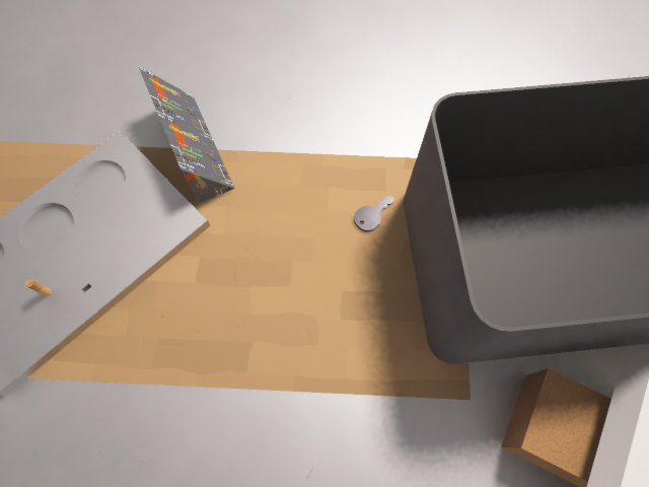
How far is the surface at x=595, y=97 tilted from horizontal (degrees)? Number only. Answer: 90
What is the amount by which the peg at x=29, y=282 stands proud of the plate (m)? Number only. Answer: 0.027
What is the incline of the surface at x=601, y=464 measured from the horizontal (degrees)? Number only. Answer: 74
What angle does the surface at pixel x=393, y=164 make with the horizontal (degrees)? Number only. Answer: 0
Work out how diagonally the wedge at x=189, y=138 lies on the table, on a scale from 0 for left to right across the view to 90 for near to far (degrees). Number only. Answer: 65
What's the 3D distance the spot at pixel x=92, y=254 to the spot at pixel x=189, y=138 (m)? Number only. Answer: 0.128
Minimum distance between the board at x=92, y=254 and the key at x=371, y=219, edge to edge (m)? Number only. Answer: 0.128
